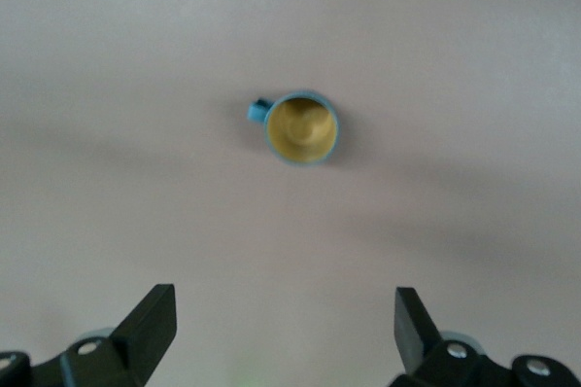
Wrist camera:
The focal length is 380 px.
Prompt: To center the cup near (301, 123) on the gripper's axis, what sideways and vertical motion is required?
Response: 0.2 centimeters left / 6.6 centimeters up.

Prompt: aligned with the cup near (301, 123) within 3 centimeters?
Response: nope

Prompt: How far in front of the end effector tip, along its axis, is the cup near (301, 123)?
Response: 36.2 centimeters.

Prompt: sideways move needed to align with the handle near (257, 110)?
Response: 5.0 centimeters left.

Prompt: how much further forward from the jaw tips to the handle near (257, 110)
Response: Approximately 27.9 centimeters.

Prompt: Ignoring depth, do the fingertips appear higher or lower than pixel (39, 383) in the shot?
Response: Higher.

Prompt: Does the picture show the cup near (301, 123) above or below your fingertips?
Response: Above.

